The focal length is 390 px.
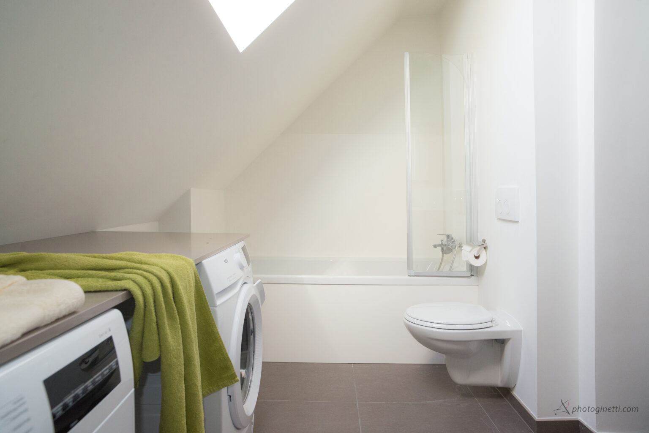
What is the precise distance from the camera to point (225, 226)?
3.51 metres

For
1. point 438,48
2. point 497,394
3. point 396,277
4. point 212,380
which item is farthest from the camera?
point 438,48

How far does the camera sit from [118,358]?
2.39 ft

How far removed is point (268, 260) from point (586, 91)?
258cm

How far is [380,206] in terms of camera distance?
11.3 feet

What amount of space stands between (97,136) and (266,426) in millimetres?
1463

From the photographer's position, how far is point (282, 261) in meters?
3.44

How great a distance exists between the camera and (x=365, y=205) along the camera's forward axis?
11.4 feet

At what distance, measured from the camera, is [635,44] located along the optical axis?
1.61 meters

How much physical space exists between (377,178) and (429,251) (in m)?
1.10

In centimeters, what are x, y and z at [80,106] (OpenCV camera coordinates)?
(-69, -31, 108)

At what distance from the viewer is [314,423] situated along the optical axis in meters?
1.87

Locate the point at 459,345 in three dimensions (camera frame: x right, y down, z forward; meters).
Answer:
(0.68, 0.65, 1.95)

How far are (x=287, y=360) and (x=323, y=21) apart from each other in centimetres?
208

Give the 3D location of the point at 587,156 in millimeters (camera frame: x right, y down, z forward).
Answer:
(1131, -256, 1660)

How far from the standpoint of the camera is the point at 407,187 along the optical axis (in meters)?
2.41

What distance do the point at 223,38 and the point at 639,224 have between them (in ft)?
6.06

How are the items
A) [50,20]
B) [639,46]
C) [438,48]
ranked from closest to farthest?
[50,20]
[639,46]
[438,48]

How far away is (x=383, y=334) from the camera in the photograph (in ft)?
8.28

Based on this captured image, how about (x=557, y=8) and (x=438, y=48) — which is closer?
(x=557, y=8)

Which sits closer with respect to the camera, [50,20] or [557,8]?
[50,20]

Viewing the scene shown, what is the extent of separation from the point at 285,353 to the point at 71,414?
81.1 inches

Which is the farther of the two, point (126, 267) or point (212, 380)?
point (212, 380)
